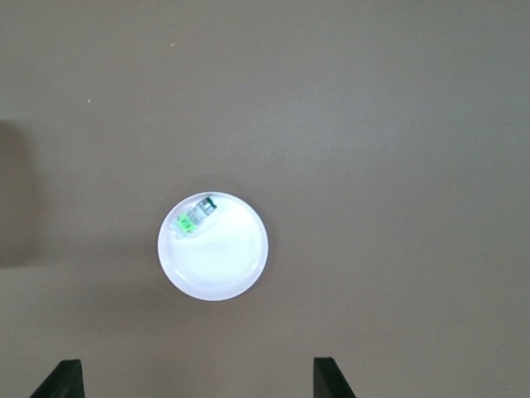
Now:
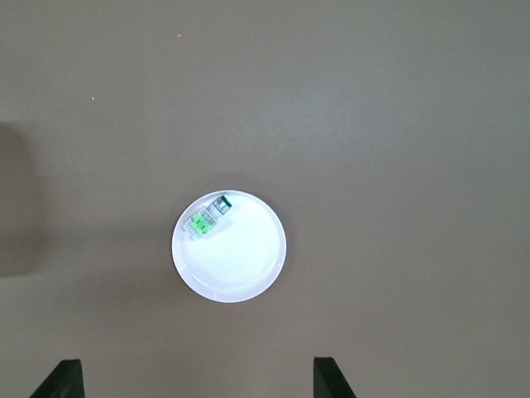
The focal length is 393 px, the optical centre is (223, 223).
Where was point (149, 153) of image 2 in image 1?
[140, 154]
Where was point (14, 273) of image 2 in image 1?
[7, 265]
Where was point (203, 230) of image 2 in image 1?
[188, 229]
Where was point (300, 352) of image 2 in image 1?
[283, 351]
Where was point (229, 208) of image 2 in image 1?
[213, 209]
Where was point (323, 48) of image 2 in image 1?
[308, 60]
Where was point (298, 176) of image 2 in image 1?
[282, 181]
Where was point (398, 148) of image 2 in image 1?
[378, 157]
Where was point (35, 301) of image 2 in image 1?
[26, 293]
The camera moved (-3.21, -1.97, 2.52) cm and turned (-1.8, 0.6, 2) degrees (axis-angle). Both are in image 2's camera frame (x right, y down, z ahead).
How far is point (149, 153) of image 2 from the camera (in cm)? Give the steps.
Same point in image 1: (140, 154)
Lens distortion: small
With the camera's turn undone = (140, 154) rotated by (1.8, -0.6, -2) degrees = (133, 144)
Shift in x = 133 − 149 = -16 px
Pixels from centre = 133 − 223 = -90 px
Depth = (focal length × move right − pixels from centre × move ahead) ÷ shift = (393 × (-3.21) − (-90) × 2.52) ÷ (-16) = (-1261.53 − (-226.8)) ÷ (-16) = -1034.73 ÷ (-16) = 64.7 cm
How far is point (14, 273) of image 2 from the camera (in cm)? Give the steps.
Same point in image 1: (7, 265)
Lens distortion: small
With the camera's turn undone = (7, 265) rotated by (1.8, -0.6, -2) degrees = (4, 260)
Shift in y = 260 − 273 = -13 px
Pixels from centre = 260 − 223 = 37 px
Depth = (focal length × move down − pixels from centre × move ahead) ÷ shift = (393 × (-1.97) − 37 × 2.52) ÷ (-13) = (-774.21 − 93.24) ÷ (-13) = -867.45 ÷ (-13) = 66.7 cm
